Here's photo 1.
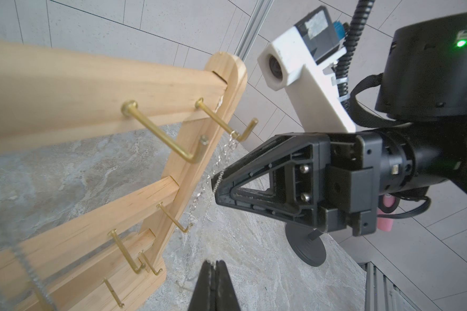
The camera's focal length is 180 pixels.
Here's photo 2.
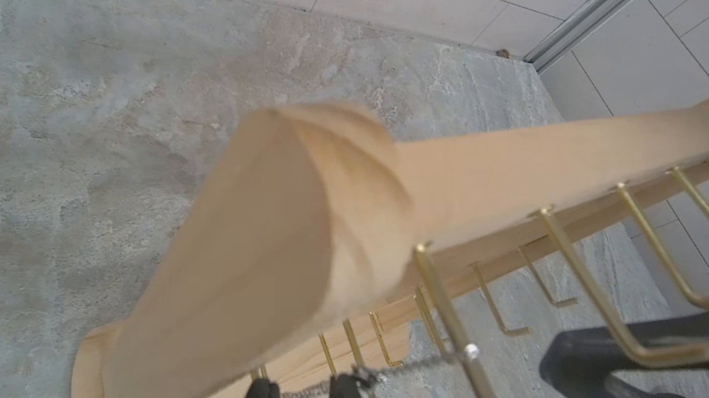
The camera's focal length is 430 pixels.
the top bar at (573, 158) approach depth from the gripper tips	0.9 inches.
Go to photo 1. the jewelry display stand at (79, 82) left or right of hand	Left.
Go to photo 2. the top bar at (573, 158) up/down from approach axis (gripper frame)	Up: 1.7 inches.
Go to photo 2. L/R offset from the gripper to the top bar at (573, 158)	Right: 2.4 inches.
